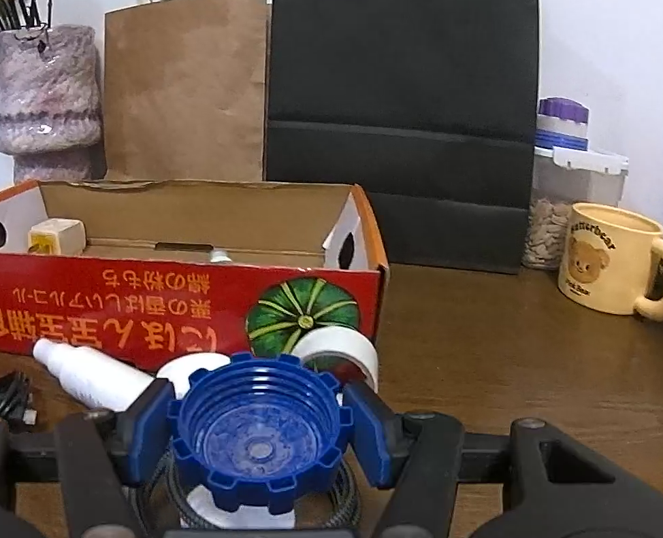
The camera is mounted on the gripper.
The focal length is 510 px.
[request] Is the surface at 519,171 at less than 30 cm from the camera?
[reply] nope
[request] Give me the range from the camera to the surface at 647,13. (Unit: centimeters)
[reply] Around 48 cm.
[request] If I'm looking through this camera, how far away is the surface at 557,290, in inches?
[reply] Looks like 17 in.
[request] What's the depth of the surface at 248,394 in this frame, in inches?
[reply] Around 5 in.
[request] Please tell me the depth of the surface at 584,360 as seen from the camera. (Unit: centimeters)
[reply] 32 cm.
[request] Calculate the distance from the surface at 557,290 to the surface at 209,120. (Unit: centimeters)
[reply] That's roughly 39 cm.
